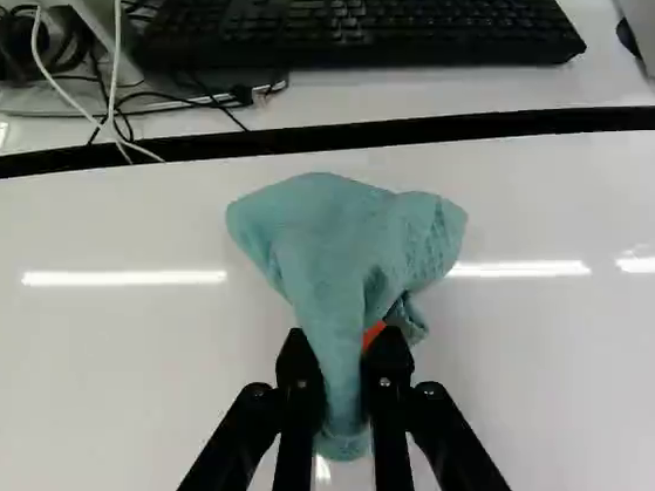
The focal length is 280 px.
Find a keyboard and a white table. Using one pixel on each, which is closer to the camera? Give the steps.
Keyboard: at (366, 24), depth: about 26.8 cm
White table: at (108, 377), depth: about 20.6 cm
Compare the depths: 20.6 < 26.8
Answer: white table
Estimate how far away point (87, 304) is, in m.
0.227
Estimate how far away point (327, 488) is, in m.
0.176
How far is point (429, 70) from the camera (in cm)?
28.6
